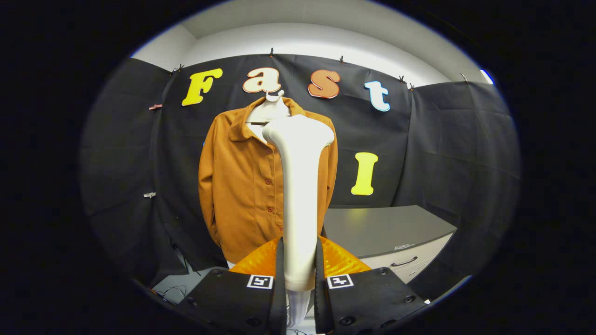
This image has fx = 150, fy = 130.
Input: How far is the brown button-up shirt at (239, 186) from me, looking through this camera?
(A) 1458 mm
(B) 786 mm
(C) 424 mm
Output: C
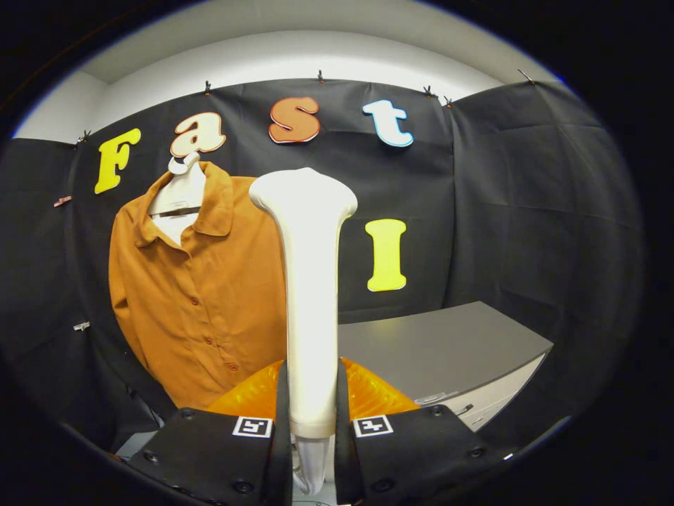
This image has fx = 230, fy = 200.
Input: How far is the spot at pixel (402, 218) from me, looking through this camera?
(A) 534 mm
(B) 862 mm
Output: B
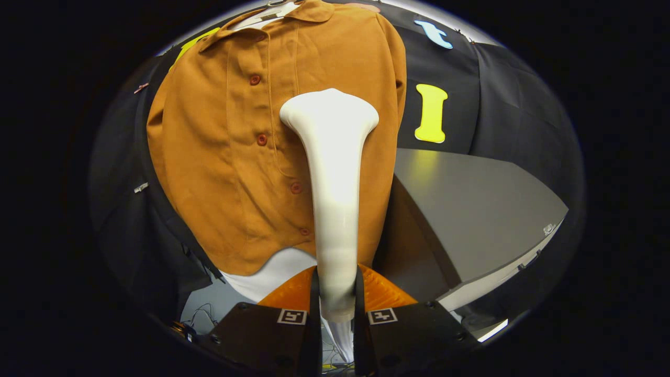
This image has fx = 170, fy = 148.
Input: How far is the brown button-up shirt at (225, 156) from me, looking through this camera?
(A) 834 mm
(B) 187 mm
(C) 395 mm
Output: B
